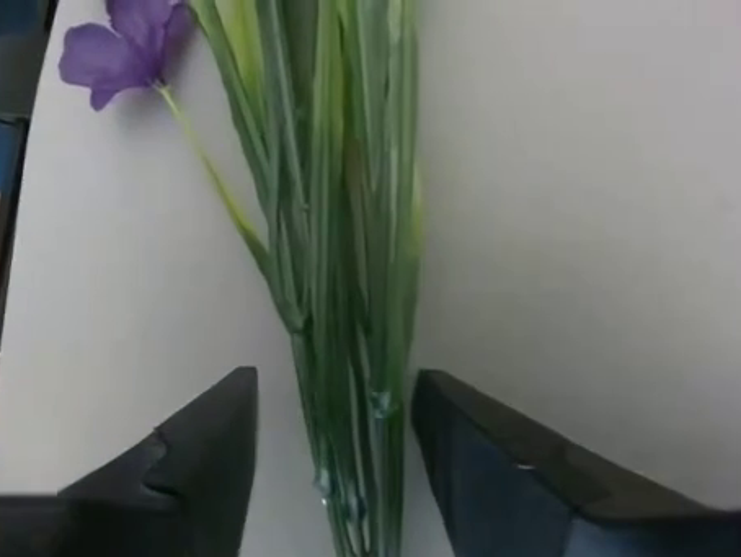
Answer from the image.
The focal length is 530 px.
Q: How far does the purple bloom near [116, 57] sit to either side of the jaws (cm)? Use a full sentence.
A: Measured left/right from the fingertips, the purple bloom near [116, 57] sits 5.7 cm to the left.
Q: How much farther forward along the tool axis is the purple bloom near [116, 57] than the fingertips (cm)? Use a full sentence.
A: The fingertips would draw even with the purple bloom near [116, 57] after a forward move of 5.3 cm.
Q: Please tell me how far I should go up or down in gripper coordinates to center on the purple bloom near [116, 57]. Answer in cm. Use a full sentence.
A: The TCP, moving up or down in gripper coordinates to center on the purple bloom near [116, 57], needs to go 6.6 cm up.
